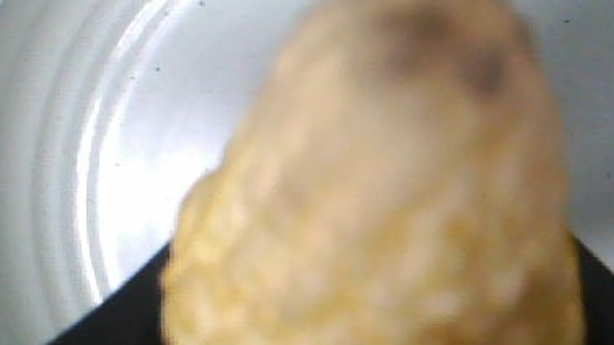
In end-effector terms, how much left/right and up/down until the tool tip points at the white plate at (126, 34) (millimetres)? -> left: 59; up: 11
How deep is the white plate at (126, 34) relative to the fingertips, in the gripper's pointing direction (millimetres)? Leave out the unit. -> 82
